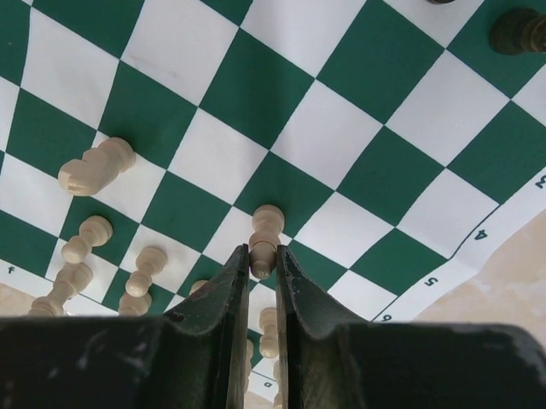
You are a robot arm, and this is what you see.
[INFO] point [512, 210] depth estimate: 0.16 m
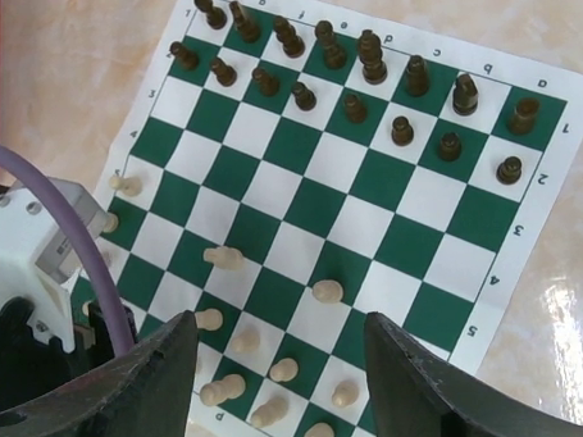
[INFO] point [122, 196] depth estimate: 0.43 m
